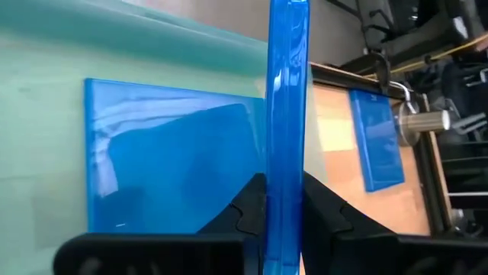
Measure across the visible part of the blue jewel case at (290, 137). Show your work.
Real size ≈ 1.3 cm
Opposite edges: (266, 136), (304, 138)
Size in the image = √((304 − 266)² + (138 − 136)²) = 38 px
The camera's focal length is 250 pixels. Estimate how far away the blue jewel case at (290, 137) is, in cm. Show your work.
Distance from the camera = focal length × real size / size in the image = 250 × 1.3 / 38 = 8.6 cm
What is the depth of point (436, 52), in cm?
176.8
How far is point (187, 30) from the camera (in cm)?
20.9
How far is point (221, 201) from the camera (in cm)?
23.5
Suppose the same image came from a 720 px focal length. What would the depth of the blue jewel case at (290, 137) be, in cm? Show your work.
Distance from the camera = focal length × real size / size in the image = 720 × 1.3 / 38 = 24.6 cm
